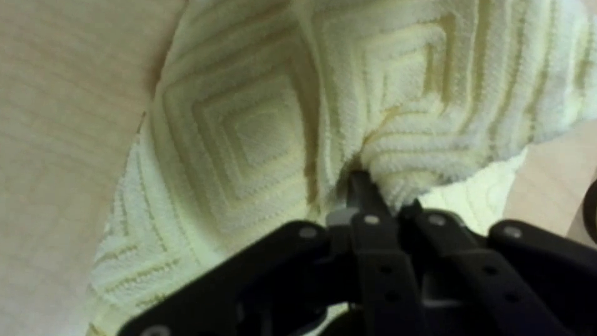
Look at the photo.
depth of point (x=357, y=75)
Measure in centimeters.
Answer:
15.2 cm.
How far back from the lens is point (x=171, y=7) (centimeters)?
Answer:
19.6 cm.
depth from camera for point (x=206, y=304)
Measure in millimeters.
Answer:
95 mm.
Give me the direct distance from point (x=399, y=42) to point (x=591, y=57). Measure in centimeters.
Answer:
5.9 cm.
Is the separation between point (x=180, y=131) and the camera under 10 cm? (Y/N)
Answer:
N.
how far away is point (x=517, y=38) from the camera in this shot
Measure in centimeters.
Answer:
14.2 cm.
